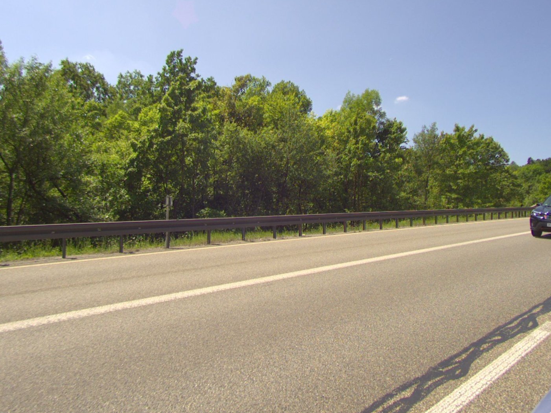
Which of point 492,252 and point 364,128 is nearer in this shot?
point 492,252

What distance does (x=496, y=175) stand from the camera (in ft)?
141

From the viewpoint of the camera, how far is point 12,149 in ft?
44.6

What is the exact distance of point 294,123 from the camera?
2327cm

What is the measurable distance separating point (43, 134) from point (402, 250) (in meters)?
13.7

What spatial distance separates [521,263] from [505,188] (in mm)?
40475

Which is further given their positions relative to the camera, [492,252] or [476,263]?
[492,252]

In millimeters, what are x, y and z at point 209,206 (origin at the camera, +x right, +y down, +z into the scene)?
(-4137, 11, 23970)

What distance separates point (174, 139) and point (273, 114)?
1025 cm

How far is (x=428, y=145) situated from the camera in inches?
1514

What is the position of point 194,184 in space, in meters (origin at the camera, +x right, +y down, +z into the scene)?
(-4.48, -1.14, 21.26)

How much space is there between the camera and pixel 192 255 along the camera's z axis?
902 centimetres

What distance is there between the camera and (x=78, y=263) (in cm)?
781

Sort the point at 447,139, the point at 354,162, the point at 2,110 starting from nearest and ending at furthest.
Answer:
the point at 2,110 → the point at 354,162 → the point at 447,139

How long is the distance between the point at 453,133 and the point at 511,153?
6.21m

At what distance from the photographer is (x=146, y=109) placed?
26829 millimetres

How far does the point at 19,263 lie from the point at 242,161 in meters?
16.2

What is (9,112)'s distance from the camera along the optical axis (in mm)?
13995

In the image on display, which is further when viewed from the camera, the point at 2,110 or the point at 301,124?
the point at 301,124

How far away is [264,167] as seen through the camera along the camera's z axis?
2210cm

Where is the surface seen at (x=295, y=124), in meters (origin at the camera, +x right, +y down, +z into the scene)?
(1.12, -4.55, 22.56)

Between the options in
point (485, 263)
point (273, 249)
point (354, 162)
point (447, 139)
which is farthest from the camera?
point (447, 139)

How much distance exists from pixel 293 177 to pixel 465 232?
10.4 m
